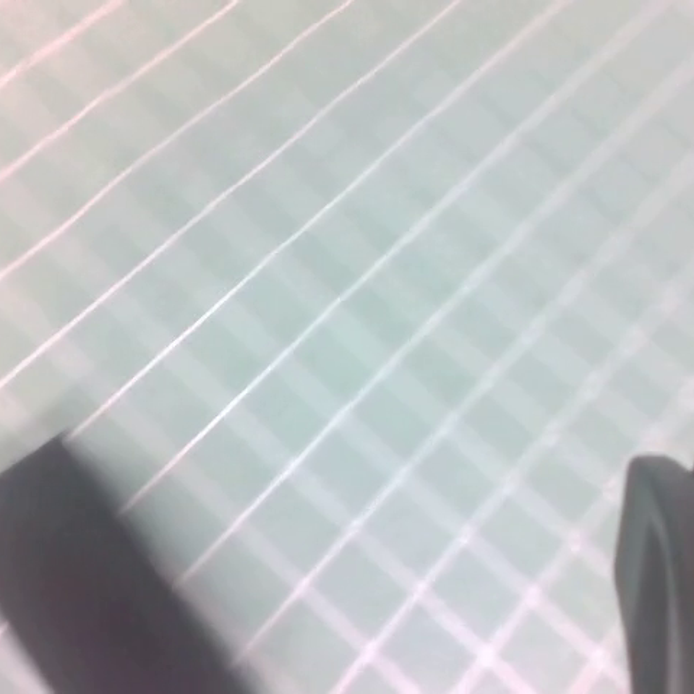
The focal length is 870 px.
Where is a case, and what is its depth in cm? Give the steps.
Position in the image: (61, 579)
Edge pixels: (26, 652), (153, 562)
Size in the image = √((153 − 26)² + (652 − 562)²) = 156 px
Physical size ≈ 7.1 cm
Depth = focal length × physical size / size in the image = 870 × 7.1 / 156 = 39.6 cm
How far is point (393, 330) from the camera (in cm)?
50.5
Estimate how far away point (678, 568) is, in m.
0.086
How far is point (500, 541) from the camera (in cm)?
47.4
